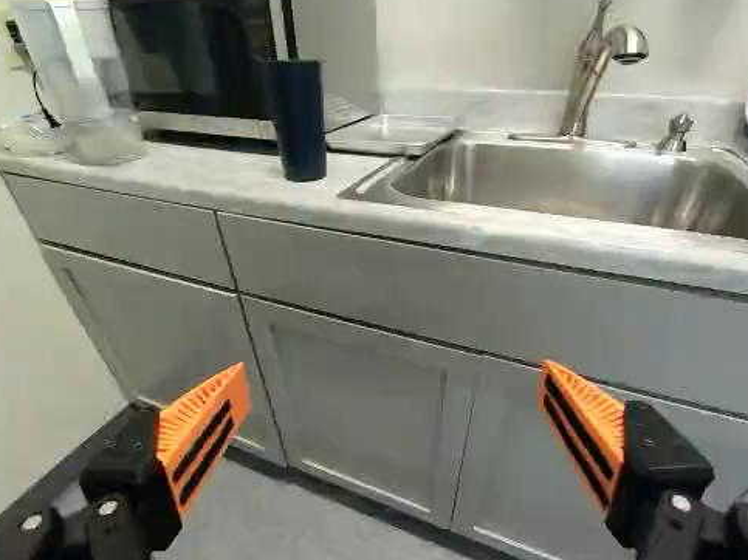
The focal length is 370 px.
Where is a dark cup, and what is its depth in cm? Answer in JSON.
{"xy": [295, 81], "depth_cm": 51.3}
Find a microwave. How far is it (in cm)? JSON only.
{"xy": [202, 16], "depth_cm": 64.2}
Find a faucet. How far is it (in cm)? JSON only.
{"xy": [621, 44], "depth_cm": 56.0}
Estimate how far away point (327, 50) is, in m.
0.713
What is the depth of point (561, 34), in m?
0.809
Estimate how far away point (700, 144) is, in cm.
79.4
